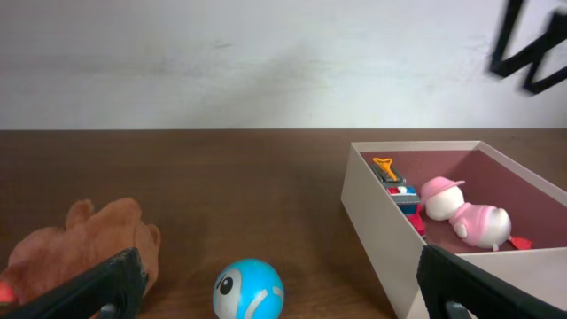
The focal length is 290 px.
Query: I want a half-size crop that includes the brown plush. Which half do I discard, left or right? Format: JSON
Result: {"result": "right"}
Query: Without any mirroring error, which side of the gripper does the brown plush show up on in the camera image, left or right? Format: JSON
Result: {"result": "left"}
